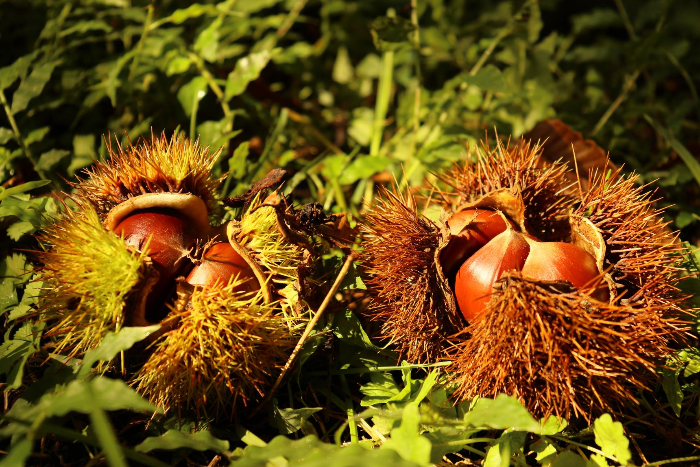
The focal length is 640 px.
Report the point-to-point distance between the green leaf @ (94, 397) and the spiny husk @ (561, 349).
Around 4.3 in.
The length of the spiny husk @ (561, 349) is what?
2.2 in, roughly.
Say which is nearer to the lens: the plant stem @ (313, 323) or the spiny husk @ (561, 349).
It looks like the spiny husk is nearer.
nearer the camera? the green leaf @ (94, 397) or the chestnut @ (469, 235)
The green leaf is closer to the camera.
